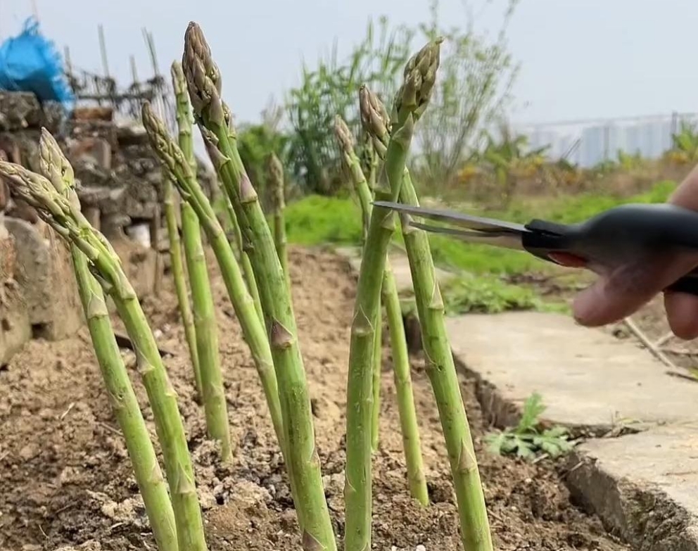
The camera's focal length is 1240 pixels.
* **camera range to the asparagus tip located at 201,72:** 22.7 inches
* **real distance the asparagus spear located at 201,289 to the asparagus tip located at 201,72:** 9.6 inches
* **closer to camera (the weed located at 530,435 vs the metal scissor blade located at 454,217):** the metal scissor blade
